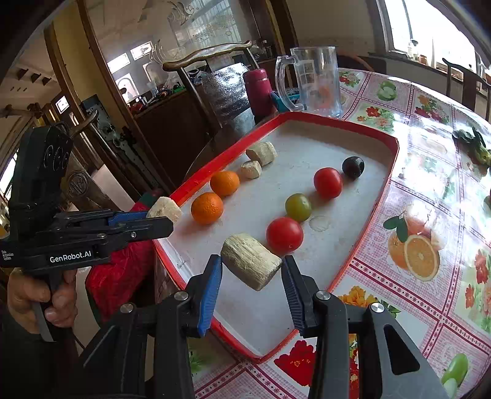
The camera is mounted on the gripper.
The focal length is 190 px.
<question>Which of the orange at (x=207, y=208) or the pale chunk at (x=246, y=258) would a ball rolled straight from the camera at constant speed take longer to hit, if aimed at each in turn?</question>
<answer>The orange.</answer>
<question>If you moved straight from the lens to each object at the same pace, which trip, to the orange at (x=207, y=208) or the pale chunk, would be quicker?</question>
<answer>The pale chunk.</answer>
